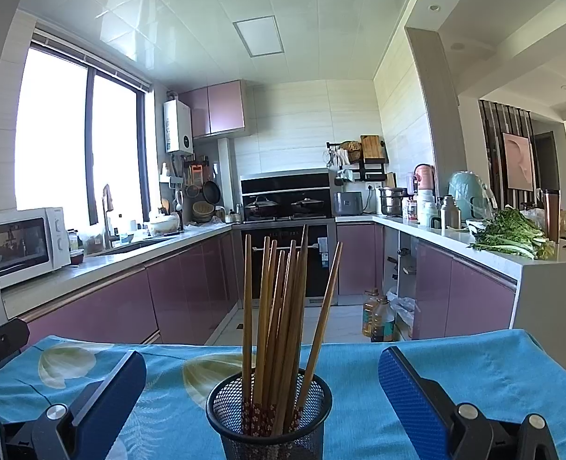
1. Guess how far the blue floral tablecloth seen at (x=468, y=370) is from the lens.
approx. 0.29 m
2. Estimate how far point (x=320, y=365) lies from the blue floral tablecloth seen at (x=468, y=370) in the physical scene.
approx. 0.21 m
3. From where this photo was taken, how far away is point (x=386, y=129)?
approx. 2.75 m
